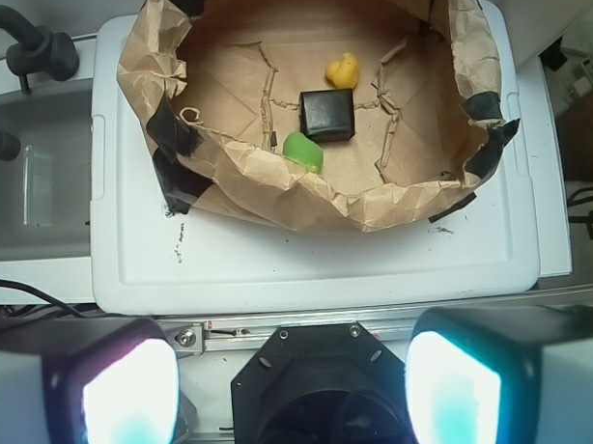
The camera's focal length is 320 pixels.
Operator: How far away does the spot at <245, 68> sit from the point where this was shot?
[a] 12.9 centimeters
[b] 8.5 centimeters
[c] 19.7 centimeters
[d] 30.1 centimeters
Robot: d
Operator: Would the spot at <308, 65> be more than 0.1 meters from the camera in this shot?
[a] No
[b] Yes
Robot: b
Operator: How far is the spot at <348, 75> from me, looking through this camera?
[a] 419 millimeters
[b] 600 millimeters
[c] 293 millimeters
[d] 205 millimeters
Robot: c
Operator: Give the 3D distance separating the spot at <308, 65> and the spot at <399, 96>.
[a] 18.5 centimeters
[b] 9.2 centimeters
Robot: b
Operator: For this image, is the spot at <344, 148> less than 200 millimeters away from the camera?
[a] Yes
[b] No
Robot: b
